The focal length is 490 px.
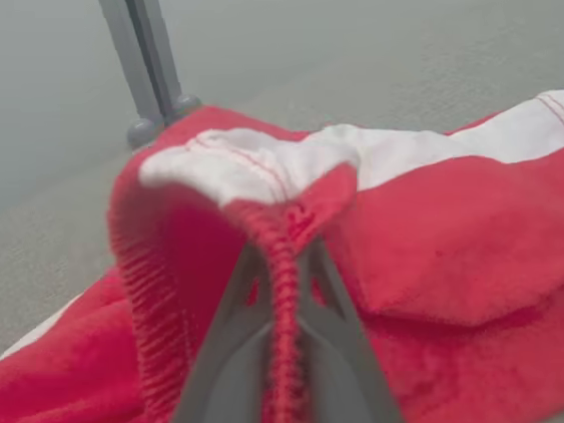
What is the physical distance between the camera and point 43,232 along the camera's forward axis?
30.6cm

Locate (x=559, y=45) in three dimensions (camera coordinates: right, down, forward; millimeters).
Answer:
(247, -147, 422)

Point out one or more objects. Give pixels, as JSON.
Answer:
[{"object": "waistband", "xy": [286, 248]}]

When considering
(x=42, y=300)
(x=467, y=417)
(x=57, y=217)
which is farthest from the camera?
(x=57, y=217)

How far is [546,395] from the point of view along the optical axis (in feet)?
0.616

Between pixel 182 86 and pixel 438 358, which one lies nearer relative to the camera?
pixel 438 358

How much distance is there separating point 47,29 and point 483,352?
50.4cm

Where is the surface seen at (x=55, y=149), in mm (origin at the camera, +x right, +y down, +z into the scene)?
(-259, -71, 568)

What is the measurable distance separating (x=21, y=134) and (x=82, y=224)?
0.295 meters

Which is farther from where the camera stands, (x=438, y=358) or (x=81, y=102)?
(x=81, y=102)

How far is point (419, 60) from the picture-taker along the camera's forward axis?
43.2 cm

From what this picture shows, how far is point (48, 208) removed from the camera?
32.7cm

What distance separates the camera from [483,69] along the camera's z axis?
402 mm

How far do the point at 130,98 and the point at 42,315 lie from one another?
0.394m

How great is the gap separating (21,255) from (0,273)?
1.6cm

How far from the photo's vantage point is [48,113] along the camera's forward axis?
0.542m

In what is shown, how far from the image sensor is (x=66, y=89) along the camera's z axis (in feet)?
1.776

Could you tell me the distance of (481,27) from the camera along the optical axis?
472 millimetres
